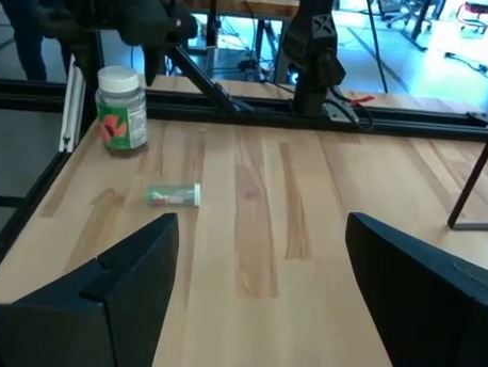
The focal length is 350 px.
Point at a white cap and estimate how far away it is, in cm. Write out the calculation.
Location: (118, 78)
Opposite edges: (98, 80), (137, 80)
Span in the image = 137 - 98 = 39 px
True span ≈ 4.8 cm
Distance = focal length · true span / span in the image = 350 · 4.8 / 39 = 43.1 cm
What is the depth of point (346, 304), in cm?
33.3
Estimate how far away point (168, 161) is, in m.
0.491
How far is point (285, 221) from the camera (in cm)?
41.7
